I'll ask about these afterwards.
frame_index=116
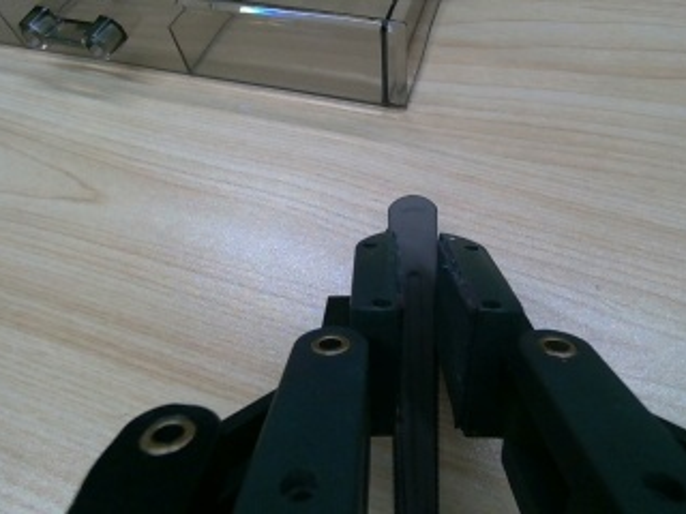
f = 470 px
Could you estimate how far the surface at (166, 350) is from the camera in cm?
11.5 cm

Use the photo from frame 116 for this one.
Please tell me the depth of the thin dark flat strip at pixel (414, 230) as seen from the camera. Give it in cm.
10.6 cm

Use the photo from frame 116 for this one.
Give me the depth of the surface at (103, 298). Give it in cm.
12.4 cm

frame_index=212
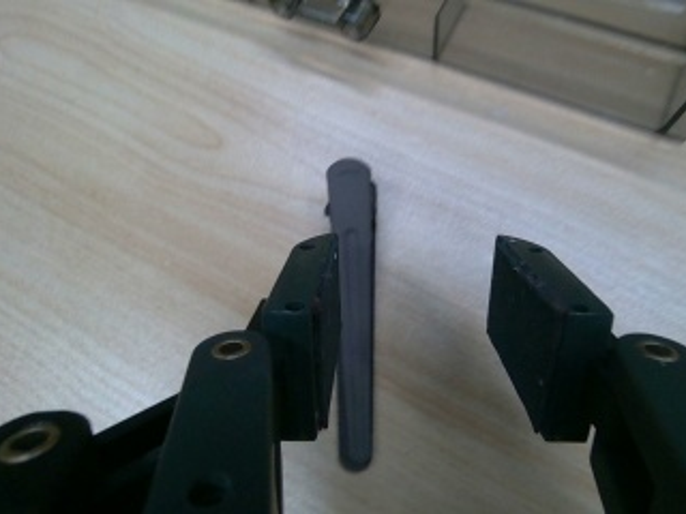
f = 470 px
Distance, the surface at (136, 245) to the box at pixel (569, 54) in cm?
13.2 cm

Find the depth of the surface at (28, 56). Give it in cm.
17.4 cm

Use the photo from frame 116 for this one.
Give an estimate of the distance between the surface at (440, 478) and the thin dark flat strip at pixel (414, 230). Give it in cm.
5.2 cm

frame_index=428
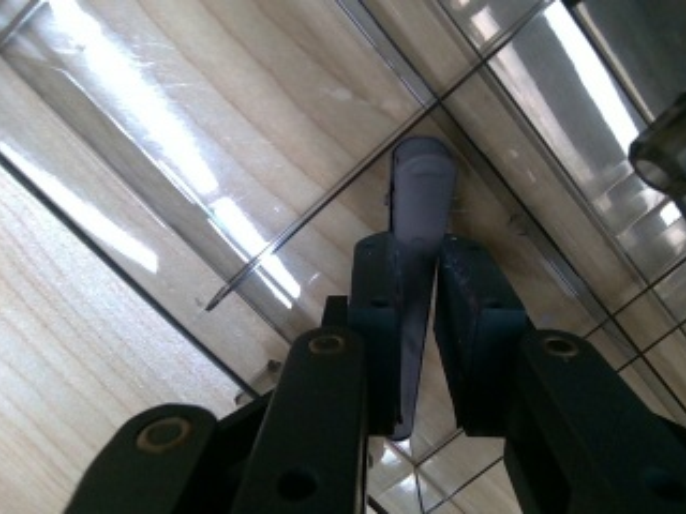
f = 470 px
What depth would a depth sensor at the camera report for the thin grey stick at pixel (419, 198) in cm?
8.6 cm

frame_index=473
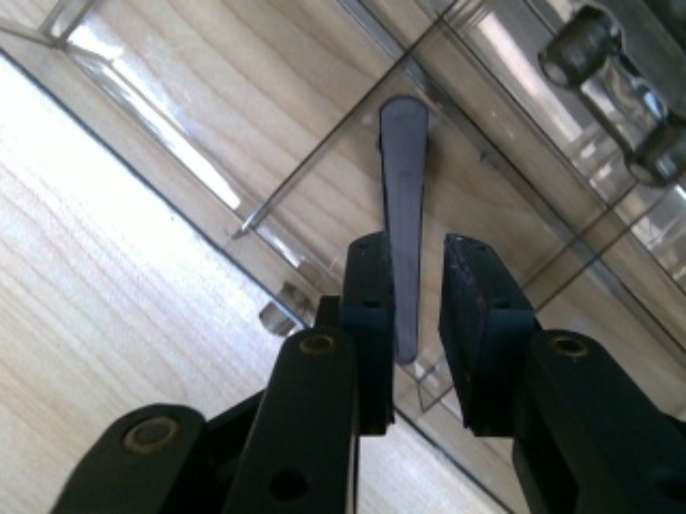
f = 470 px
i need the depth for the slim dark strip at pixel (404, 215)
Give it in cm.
11.9 cm

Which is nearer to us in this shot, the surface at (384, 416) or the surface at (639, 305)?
The surface at (384, 416)

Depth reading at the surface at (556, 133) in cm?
13.0 cm

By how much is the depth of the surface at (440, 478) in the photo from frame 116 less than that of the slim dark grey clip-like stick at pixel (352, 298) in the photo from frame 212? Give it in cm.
4.0 cm

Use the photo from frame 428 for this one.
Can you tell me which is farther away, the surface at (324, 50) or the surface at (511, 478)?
The surface at (324, 50)

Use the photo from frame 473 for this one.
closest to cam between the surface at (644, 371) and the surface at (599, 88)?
The surface at (599, 88)

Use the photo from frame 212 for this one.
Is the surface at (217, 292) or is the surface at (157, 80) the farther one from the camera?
The surface at (157, 80)

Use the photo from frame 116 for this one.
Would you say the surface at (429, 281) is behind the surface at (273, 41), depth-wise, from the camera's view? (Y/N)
N

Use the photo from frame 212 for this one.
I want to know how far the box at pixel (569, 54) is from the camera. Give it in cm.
11.8 cm

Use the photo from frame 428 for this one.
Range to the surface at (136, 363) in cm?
12.2 cm

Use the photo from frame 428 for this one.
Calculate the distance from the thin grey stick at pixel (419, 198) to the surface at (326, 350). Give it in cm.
3.3 cm

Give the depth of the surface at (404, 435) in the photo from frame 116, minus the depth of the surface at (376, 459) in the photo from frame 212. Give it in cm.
-2.6 cm

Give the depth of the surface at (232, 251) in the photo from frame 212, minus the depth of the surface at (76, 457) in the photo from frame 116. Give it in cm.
3.1 cm

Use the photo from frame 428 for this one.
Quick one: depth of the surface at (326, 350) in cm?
7.1 cm

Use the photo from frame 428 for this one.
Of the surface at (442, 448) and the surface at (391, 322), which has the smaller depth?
The surface at (391, 322)

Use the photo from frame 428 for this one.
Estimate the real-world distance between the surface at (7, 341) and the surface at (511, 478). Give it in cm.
12.2 cm

